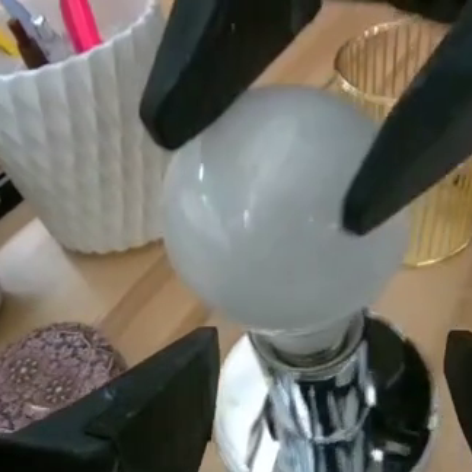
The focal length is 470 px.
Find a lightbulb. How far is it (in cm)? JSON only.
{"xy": [268, 261], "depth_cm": 9.7}
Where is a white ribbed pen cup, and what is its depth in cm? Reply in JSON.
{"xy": [53, 115], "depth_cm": 22.2}
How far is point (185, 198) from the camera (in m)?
0.101
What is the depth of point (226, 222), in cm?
9.6
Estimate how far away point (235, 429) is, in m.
0.199
